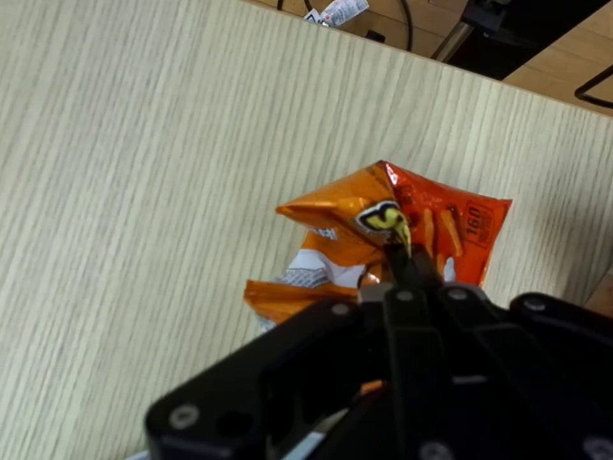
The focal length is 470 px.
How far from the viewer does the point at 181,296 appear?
22.5 centimetres

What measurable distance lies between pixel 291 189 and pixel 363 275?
0.233 feet

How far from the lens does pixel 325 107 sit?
22.8cm

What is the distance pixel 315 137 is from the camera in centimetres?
22.8

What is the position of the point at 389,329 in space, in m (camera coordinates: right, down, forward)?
(0.019, 0.022, 0.105)

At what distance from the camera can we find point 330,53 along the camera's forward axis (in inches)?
8.97

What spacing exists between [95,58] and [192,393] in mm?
190

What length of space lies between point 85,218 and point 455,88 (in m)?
0.189

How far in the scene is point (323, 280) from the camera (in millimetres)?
174

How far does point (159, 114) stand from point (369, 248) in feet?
0.404

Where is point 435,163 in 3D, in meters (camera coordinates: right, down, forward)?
(0.064, -0.033, 0.230)

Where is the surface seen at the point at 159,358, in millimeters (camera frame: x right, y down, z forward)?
(-69, 61, 224)

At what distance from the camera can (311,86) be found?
22.8 cm

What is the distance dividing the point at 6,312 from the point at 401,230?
18.5cm

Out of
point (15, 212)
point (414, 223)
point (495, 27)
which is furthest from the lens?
point (495, 27)

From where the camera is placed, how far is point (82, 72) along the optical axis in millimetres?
224

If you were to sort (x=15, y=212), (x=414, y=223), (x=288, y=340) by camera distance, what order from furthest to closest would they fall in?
(x=15, y=212), (x=414, y=223), (x=288, y=340)

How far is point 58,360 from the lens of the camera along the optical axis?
0.222m

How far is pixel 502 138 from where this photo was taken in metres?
0.231

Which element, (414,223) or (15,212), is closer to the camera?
(414,223)

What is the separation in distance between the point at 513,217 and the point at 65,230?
21.7 cm

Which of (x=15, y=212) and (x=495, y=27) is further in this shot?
(x=495, y=27)
